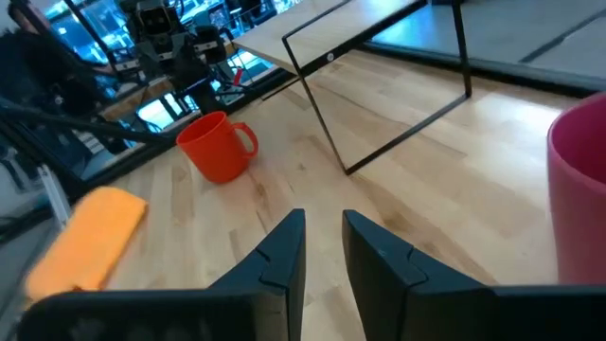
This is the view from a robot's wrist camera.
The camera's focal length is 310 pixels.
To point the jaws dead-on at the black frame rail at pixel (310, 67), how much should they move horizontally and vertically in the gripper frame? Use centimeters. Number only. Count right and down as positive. [-0.2, -4.2]
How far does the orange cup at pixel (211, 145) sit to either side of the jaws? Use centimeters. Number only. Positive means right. -14.5
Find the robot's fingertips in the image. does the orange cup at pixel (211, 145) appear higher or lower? higher
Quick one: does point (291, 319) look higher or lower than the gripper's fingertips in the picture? lower
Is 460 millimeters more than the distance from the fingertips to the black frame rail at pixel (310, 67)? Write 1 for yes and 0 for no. 1
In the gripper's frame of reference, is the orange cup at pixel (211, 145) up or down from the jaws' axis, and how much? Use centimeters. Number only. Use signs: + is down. 7.2
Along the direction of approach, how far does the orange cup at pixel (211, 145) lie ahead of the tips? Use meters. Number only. 0.345
